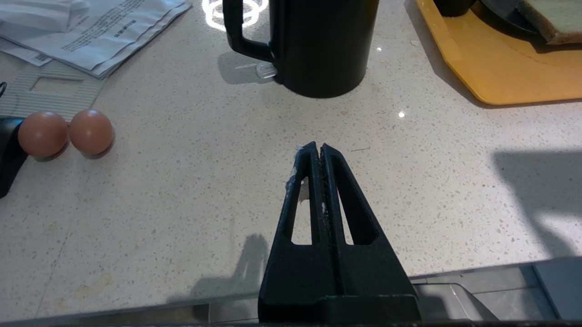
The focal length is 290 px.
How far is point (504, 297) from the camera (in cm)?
105.3
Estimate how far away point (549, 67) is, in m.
0.426
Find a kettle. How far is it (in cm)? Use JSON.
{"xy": [318, 46], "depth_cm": 33.7}
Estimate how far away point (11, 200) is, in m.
0.330
